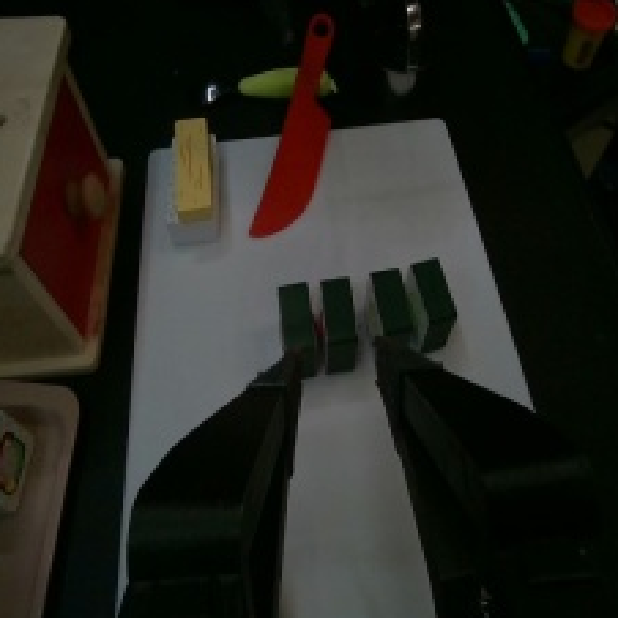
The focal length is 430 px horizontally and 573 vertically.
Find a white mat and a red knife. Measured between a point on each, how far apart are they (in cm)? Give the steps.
White mat: pixel (460, 239), depth ≈ 33.9 cm
Red knife: pixel (293, 143), depth ≈ 37.0 cm
Offset across the image ≈ 14.9 cm
Depth offset = 37.0 - 33.9 = 3.1 cm
Straight-line distance = √(offset across the image² + depth offset²) = √(14.9² + 3.1²) = 15.2 cm
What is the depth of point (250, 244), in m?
0.334
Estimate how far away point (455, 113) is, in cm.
39.3
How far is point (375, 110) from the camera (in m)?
0.393
